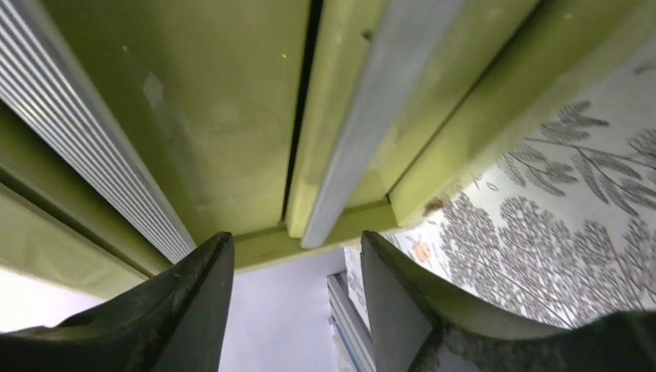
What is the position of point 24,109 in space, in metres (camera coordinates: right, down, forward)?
(-0.052, -0.013, 0.069)

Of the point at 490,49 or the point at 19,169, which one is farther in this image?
the point at 490,49

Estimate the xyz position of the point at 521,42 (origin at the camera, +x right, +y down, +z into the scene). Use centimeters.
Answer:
(5.2, -3.9, 11.9)

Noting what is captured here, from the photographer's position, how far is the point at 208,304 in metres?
0.103

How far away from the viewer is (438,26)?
0.258 ft

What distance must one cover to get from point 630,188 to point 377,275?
0.074 meters

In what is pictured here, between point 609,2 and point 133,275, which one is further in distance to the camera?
point 133,275

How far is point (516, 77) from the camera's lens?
0.126 metres

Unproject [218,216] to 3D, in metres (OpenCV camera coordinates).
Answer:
(-0.047, 0.013, 0.183)

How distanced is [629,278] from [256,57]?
123mm

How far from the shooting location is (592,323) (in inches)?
1.45

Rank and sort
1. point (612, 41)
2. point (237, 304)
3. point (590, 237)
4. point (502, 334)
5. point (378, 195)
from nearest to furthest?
1. point (502, 334)
2. point (612, 41)
3. point (590, 237)
4. point (378, 195)
5. point (237, 304)

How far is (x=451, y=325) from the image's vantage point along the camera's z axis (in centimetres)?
6.9

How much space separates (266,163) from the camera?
5.85 inches

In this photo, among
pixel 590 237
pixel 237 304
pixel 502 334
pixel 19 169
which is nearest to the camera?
pixel 502 334

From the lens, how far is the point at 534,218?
16.4 cm

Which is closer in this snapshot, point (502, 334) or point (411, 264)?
point (502, 334)

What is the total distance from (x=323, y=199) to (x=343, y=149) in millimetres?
39

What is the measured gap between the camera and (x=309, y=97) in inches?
4.37

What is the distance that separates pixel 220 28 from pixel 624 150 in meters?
0.112

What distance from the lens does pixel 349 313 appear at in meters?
0.522

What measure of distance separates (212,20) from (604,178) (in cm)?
11.8

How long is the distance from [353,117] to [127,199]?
0.061 meters
